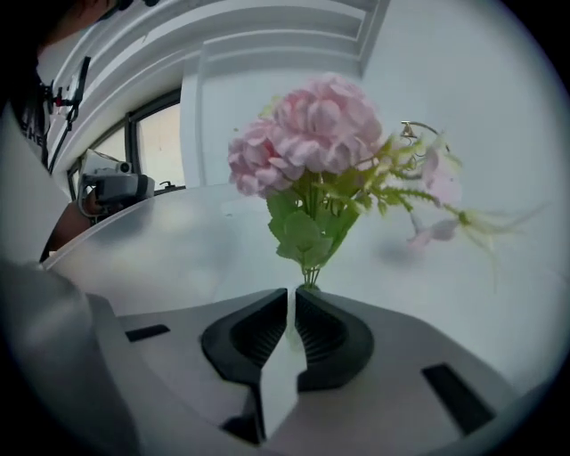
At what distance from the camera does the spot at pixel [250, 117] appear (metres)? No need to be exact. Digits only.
0.60
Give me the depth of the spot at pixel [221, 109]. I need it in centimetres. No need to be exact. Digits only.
57
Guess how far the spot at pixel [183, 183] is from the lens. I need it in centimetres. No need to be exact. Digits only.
99
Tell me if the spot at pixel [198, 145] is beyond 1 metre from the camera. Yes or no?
No
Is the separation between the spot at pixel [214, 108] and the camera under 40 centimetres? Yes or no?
No
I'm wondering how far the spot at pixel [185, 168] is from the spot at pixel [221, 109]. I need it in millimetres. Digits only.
395
